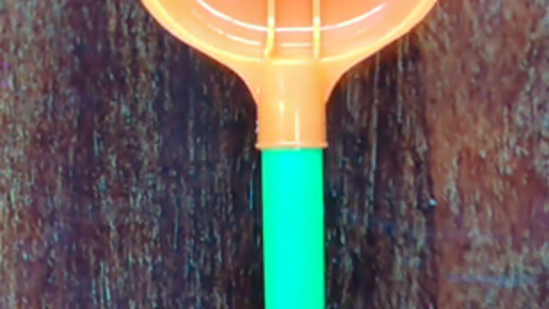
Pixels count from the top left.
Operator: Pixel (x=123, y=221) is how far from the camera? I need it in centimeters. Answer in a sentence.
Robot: From where the picture was taken, pixel (x=123, y=221) is about 28.4 cm away.
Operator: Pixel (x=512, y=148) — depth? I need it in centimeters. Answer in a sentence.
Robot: From the viewpoint of this photo, pixel (x=512, y=148) is 27.7 cm away.
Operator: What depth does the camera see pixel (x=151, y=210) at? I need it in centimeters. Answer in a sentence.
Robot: From where the picture was taken, pixel (x=151, y=210) is about 28.4 cm away.
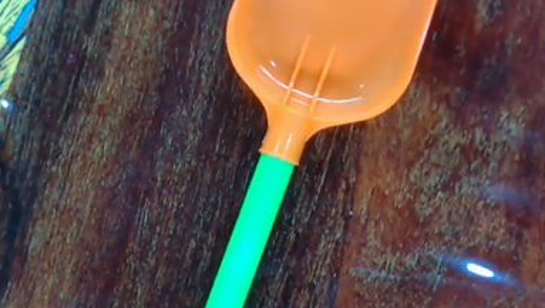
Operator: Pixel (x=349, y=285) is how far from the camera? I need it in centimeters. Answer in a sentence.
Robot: From where the picture was taken, pixel (x=349, y=285) is about 37.0 cm away.
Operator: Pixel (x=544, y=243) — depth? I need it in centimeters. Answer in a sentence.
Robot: From the viewpoint of this photo, pixel (x=544, y=243) is 37.3 cm away.
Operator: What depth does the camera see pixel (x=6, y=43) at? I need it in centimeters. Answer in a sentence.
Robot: From where the picture was taken, pixel (x=6, y=43) is about 37.8 cm away.
